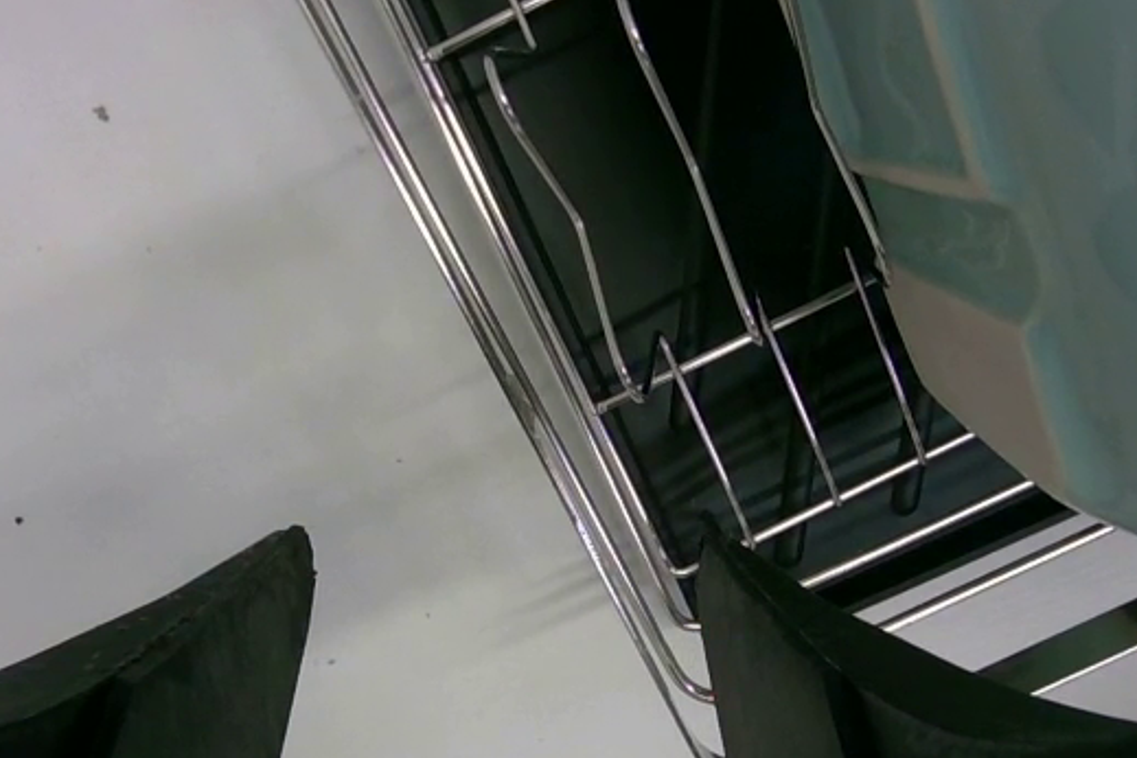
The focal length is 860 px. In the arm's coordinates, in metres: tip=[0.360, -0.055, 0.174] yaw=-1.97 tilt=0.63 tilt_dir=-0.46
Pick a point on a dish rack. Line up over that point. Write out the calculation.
Dish rack: at (673, 211)
Spot straight below the gripper: (503, 388)
Error right in the image ~ 0.055 m
Error up in the image ~ 0.060 m
Image right, in the arm's axes = (cos(yaw), sin(yaw)) = (cos(-1.97), sin(-1.97)) = (-0.389, -0.921)
Image up, in the arm's axes = (-sin(yaw), cos(yaw)) = (0.921, -0.389)
Move = error right * image right + error up * image up = 0.055 * (-0.389, -0.921) + 0.060 * (0.921, -0.389) = (0.034, -0.074) m
New position = tip + move = (0.360, -0.055) + (0.034, -0.074) = (0.394, -0.129) m
Distance to move = sqrt(0.034**2 + (-0.074)**2) = 0.081 m
Lined up before moving (within 0.02 m)? 0.081 >= 0.02, so no
